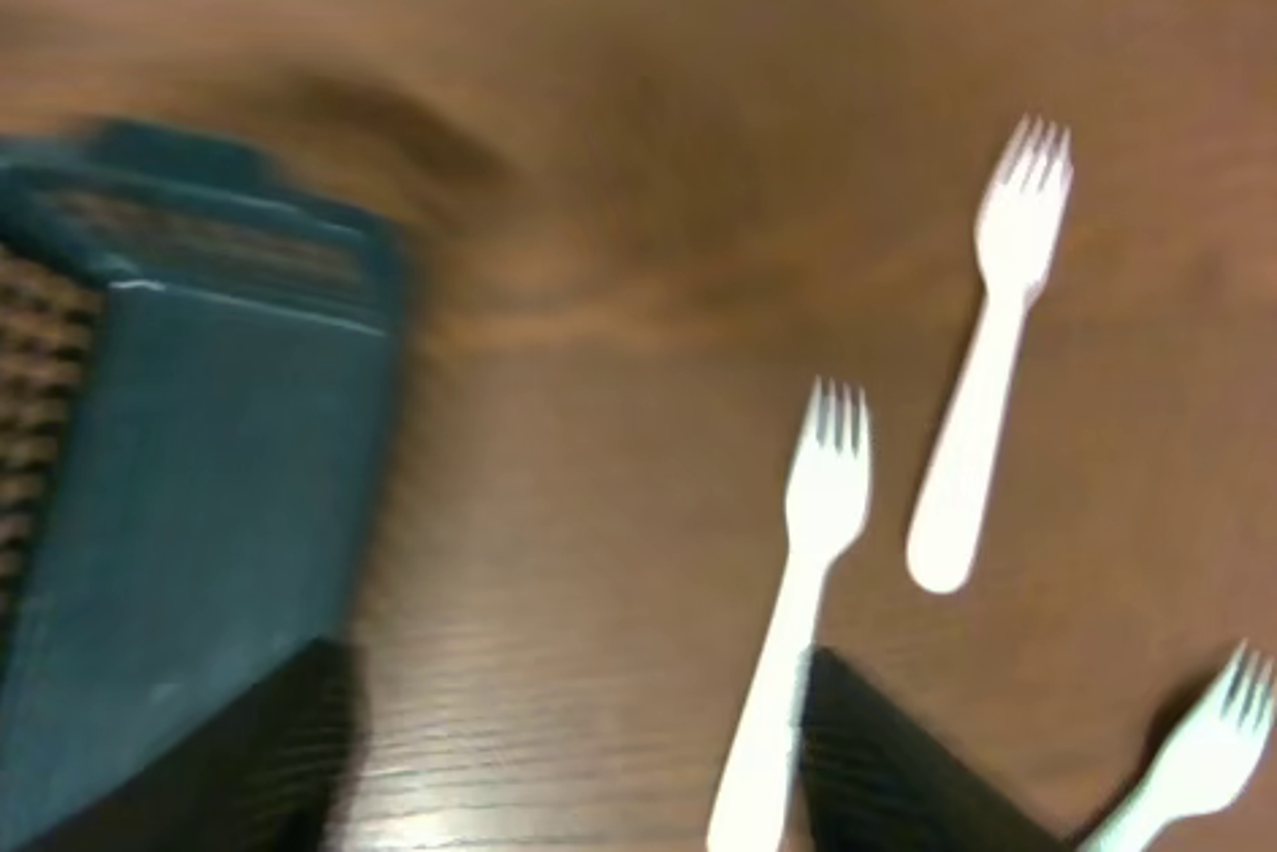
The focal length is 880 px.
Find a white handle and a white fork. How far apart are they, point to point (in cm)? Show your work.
White handle: pixel (961, 468), depth ≈ 30.5 cm
White fork: pixel (1020, 215), depth ≈ 31.8 cm
Gap in the image plane ≈ 9.5 cm
Depth gap = 31.8 - 30.5 = 1.3 cm
Straight-line distance = √(gap in the image plane² + depth gap²) = √(9.5² + 1.3²) = 9.6 cm
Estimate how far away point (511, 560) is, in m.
0.296
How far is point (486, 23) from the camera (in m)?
0.323
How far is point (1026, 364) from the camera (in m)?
0.311
